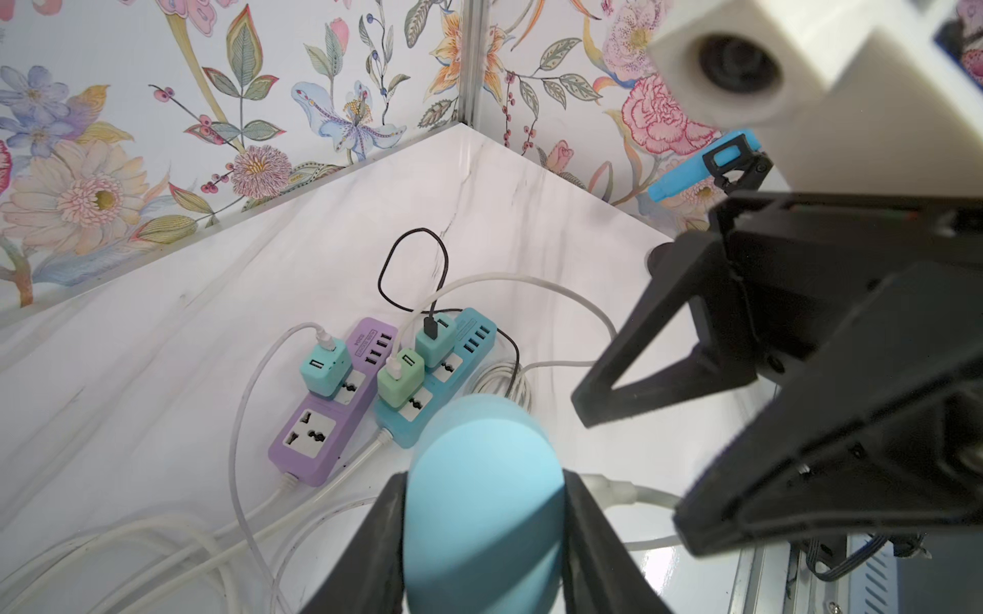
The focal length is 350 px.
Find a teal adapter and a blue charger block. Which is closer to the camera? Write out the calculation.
Teal adapter: at (325, 367), depth ≈ 30.4 cm
Blue charger block: at (483, 512), depth ≈ 7.5 cm
Comparison: 7.5 < 30.4
Answer: blue charger block
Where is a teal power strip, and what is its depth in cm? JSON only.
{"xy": [404, 420], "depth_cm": 32.8}
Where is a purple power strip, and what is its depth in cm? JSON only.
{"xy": [312, 440], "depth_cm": 30.7}
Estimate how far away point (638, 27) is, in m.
0.542
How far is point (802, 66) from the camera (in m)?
0.065
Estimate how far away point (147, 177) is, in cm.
42.9
